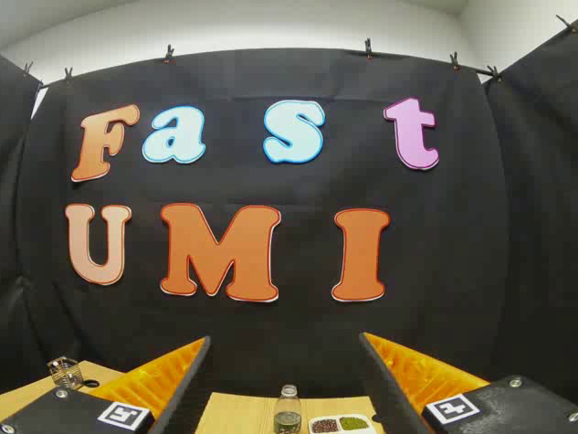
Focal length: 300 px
<question>Distance of the small bottle at x=287, y=415 from camera < 30 inches?</question>
<answer>yes</answer>
<question>What distance separates the spot at pixel x=211, y=281 from the small bottle at x=287, y=415?</question>
<answer>about 18.5 inches</answer>
<question>What's the additional depth of the spot at pixel x=495, y=82 compared with the spot at pixel x=522, y=281?</question>
<answer>about 6.3 inches</answer>
<question>Is it more than 23 inches from the camera to the spot at pixel x=59, y=154?</question>
<answer>yes</answer>
